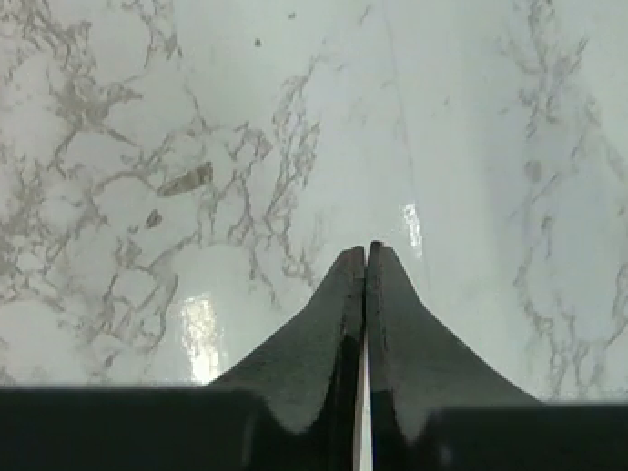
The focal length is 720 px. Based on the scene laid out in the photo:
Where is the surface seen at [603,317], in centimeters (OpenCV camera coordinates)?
(16.9, 4.8, 40.8)

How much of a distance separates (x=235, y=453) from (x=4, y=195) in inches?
10.58

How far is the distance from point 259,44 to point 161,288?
0.116 m

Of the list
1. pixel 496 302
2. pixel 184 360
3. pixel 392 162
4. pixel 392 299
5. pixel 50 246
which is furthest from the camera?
pixel 496 302

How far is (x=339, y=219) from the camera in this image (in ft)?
1.107

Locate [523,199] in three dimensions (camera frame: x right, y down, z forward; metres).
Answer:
(0.115, -0.020, 0.385)

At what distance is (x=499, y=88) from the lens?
381 mm

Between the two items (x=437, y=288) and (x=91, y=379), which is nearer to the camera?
(x=91, y=379)

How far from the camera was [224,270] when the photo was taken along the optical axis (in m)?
0.313

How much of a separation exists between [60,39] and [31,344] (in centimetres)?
11.9

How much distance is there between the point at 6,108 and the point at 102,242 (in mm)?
63

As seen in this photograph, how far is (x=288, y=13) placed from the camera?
32.9cm

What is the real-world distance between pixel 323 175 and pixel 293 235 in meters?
0.032

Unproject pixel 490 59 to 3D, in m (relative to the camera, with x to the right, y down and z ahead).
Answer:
(0.097, -0.097, 0.379)

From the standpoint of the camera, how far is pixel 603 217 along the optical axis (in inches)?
16.16

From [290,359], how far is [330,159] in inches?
9.85

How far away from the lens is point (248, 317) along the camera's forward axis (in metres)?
0.318

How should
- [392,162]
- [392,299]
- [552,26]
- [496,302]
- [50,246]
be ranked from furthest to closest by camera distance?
1. [552,26]
2. [496,302]
3. [392,162]
4. [50,246]
5. [392,299]

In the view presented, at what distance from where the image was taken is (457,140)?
368 millimetres

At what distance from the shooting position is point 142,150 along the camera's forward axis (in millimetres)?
300

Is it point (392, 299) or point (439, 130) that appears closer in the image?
point (392, 299)

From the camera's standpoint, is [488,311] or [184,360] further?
[488,311]

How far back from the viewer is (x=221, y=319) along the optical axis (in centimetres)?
31.3
